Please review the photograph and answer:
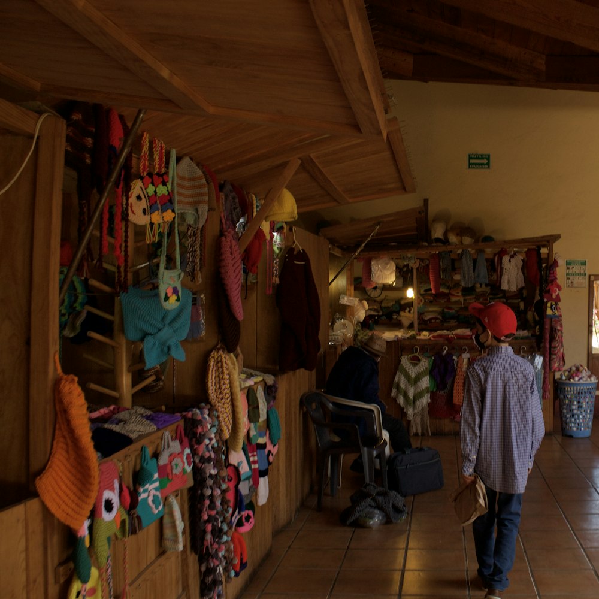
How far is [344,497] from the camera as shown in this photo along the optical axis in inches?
208

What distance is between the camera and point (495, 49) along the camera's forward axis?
25.2ft

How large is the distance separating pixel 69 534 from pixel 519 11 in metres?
6.13

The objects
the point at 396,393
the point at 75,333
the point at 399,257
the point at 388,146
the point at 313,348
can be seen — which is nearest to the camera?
the point at 75,333

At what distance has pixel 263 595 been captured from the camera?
141 inches

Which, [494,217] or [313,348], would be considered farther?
[494,217]

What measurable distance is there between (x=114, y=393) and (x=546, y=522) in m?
3.17

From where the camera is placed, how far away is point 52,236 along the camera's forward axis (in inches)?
79.0

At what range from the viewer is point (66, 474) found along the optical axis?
2027 millimetres

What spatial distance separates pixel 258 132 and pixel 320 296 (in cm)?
286

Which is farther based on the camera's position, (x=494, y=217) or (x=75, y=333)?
(x=494, y=217)

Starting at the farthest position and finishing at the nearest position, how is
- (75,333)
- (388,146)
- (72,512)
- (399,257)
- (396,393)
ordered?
(399,257)
(396,393)
(388,146)
(75,333)
(72,512)

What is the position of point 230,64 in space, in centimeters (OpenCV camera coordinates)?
(-22, -75, 207)

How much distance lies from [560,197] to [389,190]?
16.7ft

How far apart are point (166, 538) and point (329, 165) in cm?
240

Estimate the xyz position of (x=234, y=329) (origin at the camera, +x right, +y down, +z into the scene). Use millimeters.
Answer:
(-354, 165, 3555)

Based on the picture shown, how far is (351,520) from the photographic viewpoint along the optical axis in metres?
4.60

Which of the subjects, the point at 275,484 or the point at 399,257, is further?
the point at 399,257

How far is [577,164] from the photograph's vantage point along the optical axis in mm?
8922

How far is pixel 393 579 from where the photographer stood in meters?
3.74

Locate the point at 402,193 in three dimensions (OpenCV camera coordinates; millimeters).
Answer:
(765, -787, 4855)

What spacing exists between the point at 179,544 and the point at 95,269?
154 cm

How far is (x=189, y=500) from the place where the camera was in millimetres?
3020
